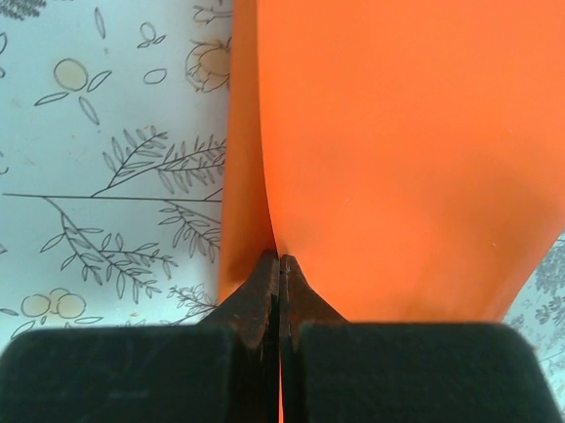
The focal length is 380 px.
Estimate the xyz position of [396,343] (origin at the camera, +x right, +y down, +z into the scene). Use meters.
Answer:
(0.010, 0.011, 0.033)

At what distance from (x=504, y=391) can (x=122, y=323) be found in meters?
0.139

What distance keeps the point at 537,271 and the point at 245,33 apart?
31.2cm

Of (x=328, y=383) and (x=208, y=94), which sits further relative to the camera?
(x=208, y=94)

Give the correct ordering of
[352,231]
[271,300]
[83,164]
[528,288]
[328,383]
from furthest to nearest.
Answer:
[528,288] → [352,231] → [83,164] → [271,300] → [328,383]

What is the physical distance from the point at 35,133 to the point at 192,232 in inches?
2.44

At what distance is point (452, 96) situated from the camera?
20.0cm

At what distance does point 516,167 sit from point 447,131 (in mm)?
61

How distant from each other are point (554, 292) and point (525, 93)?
8.63 inches

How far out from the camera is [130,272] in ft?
0.457

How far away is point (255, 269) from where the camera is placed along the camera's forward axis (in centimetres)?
12.2

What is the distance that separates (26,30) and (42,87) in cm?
1.6

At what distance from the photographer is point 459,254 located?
0.228 meters

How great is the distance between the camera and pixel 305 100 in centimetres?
15.4

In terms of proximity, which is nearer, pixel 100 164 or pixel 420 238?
pixel 100 164

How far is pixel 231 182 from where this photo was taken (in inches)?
5.88

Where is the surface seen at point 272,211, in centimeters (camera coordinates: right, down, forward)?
(-0.4, 0.0, 15.9)

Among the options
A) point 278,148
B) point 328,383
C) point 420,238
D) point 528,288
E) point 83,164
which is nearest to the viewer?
point 328,383

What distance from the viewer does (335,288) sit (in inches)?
7.52

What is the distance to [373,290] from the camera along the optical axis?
0.206m

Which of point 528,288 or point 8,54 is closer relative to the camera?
point 8,54

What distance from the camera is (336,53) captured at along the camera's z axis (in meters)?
0.153

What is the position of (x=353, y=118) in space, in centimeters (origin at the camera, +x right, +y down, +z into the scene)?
(3.1, -4.1, 16.8)
